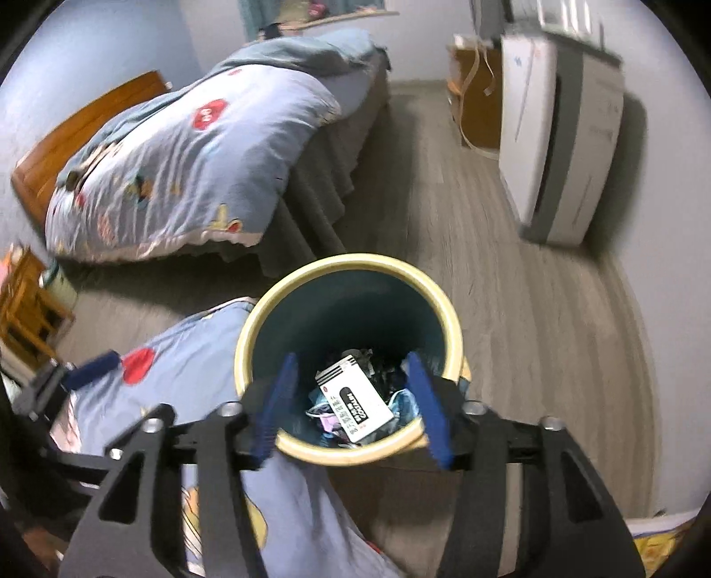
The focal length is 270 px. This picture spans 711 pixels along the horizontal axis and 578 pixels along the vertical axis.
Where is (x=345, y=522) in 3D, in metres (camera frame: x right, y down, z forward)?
(-0.008, 0.290, 0.253)

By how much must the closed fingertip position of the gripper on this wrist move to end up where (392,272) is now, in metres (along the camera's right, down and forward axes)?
(0.050, -0.061, 0.215)

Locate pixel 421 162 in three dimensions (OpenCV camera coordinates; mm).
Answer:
(292, -539, 1023)

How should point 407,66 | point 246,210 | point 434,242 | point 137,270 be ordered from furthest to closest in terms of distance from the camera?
point 407,66
point 137,270
point 434,242
point 246,210

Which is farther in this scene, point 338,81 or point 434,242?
point 434,242

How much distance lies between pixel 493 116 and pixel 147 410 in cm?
144.1

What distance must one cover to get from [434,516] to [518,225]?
0.757 m

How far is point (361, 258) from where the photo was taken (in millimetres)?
358

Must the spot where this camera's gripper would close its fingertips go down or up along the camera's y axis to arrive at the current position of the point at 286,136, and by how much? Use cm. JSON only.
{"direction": "up", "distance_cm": 25.1}

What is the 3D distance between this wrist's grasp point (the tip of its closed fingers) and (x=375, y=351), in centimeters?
35.9

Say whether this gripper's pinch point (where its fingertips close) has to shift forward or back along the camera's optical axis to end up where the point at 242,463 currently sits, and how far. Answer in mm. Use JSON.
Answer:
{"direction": "back", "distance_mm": 66}

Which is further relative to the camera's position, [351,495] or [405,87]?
[405,87]

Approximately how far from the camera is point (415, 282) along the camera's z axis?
0.325 meters

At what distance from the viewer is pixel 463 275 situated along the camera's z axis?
638 mm

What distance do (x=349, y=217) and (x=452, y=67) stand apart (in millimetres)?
1023

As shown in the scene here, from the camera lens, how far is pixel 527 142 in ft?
1.706

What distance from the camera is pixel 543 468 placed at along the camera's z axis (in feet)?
0.163

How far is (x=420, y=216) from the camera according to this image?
80.3 cm

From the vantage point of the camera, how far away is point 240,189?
0.323m

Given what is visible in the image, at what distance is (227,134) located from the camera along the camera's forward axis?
0.322 meters

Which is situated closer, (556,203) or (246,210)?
(246,210)

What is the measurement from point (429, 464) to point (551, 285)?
1.706ft

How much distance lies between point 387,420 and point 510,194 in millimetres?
776

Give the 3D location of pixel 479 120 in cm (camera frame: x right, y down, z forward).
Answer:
(56.0, -74.9, 93.0)

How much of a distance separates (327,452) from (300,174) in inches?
16.93

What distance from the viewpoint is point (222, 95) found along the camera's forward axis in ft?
1.236

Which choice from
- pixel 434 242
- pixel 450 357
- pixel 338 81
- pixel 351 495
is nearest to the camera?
pixel 450 357
